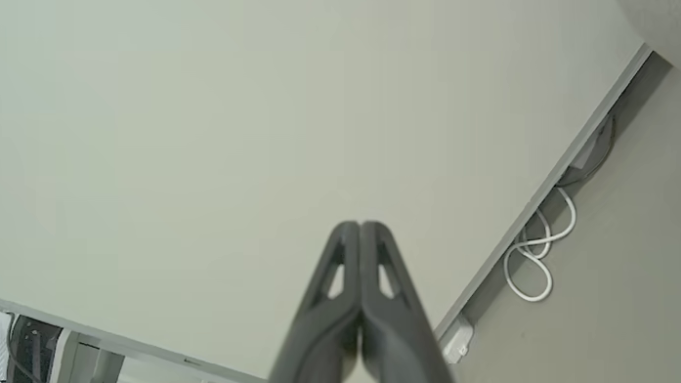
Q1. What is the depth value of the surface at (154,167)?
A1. about 0.785 m

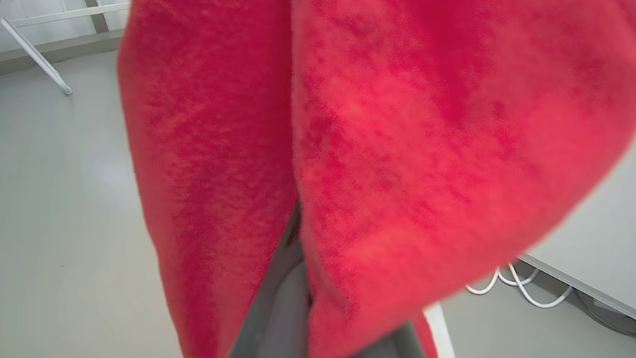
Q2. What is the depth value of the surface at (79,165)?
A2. about 1.146 m

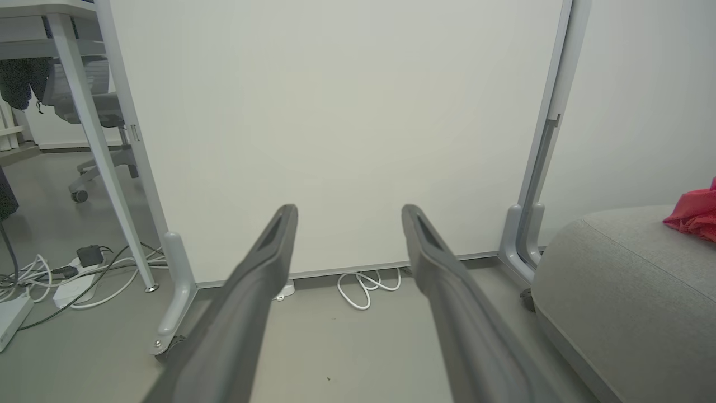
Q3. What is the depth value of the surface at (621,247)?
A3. about 0.463 m

